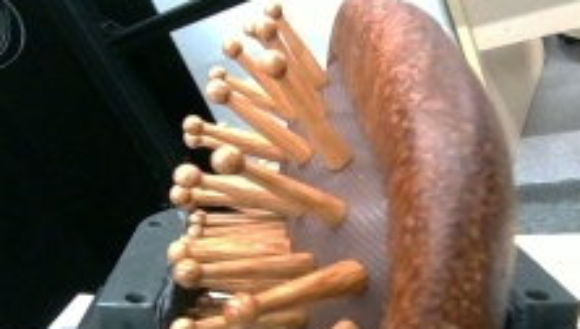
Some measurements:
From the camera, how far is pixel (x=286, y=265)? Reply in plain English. Pixel (x=286, y=265) has a depth from the camera of 3.5 inches.
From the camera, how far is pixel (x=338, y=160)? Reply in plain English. Pixel (x=338, y=160) has a depth from the camera of 3.5 inches.
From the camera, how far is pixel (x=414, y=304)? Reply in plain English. Pixel (x=414, y=304) has a depth from the camera of 2.6 inches.
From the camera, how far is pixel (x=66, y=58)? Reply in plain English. Pixel (x=66, y=58) has a depth from the camera of 56.2 inches.
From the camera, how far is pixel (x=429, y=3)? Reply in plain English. Pixel (x=429, y=3) has a depth from the camera of 50.4 inches.
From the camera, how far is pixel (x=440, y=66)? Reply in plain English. Pixel (x=440, y=66) has a depth from the camera of 3.0 inches.
